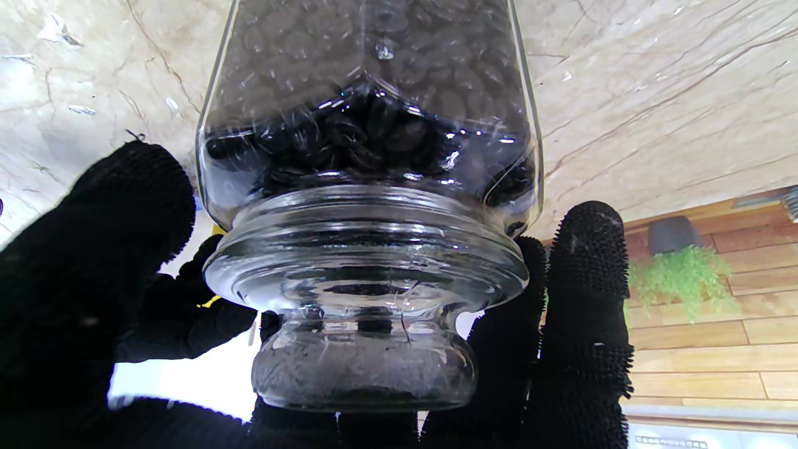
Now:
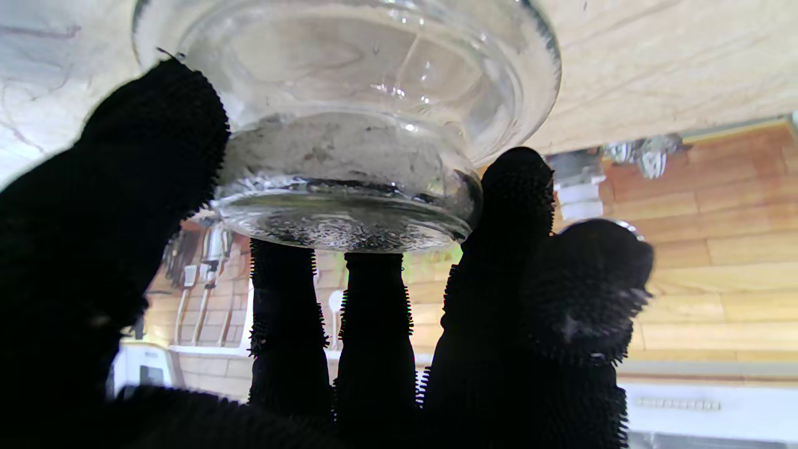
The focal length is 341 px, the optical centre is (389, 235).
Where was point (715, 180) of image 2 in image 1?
out of view
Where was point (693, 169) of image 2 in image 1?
out of view
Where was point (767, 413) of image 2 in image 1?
out of view
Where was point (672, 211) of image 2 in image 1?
out of view
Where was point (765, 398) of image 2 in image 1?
out of view
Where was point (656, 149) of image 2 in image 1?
out of view
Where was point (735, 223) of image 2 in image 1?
out of view
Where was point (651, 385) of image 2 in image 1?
out of view
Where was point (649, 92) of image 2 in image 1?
out of view
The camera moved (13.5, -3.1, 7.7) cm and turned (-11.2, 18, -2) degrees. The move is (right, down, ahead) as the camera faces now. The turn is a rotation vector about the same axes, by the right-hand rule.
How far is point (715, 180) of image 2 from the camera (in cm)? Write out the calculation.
In image 1: out of view, so can't triangulate
Depth ~ 34.9 cm
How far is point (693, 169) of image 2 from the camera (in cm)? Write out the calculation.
In image 1: out of view, so can't triangulate
Depth ~ 36.0 cm
